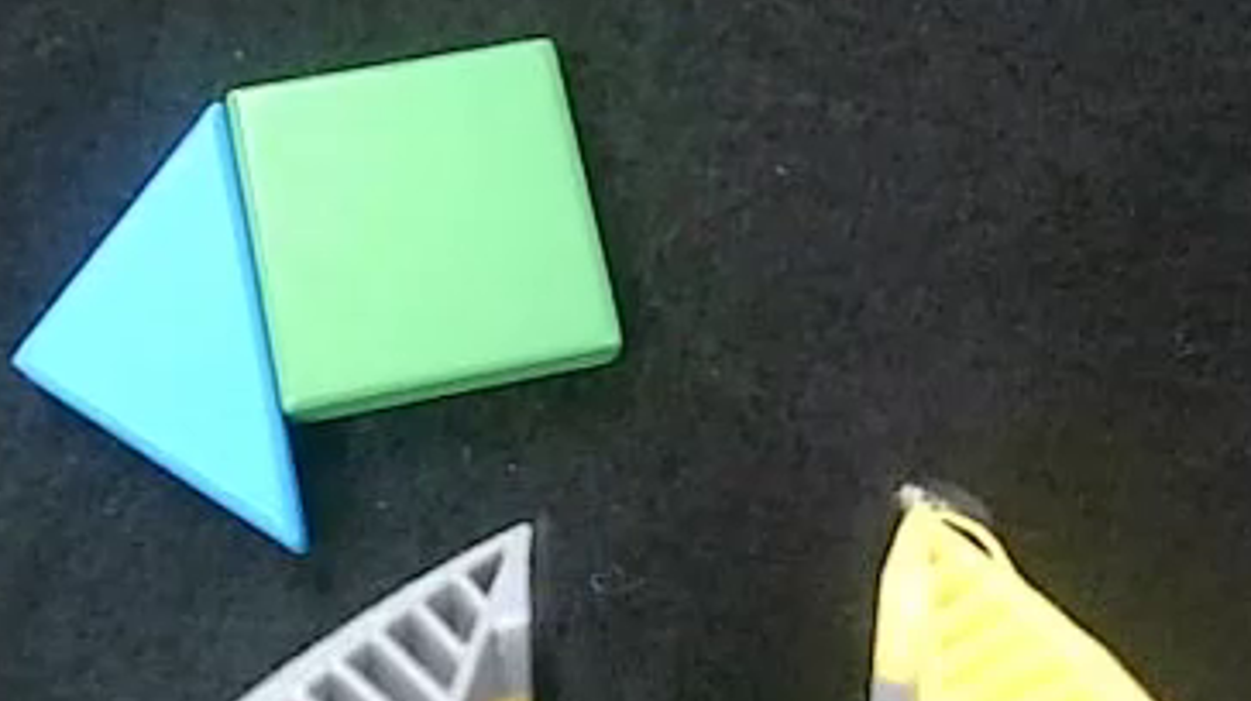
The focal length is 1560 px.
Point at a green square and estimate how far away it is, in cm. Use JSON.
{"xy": [417, 228], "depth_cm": 16.1}
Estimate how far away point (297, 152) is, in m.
0.161
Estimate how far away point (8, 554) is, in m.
0.158
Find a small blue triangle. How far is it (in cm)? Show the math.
Location: (170, 352)
Endpoints: (17, 373), (264, 326)
Apparent span = √((264 - 17)² + (373 - 326)²) = 251 px
Physical span ≈ 2.4 cm
Distance = focal length · physical span / apparent span = 1560 · 2.4 / 251 = 14.9 cm
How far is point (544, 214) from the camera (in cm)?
16.2
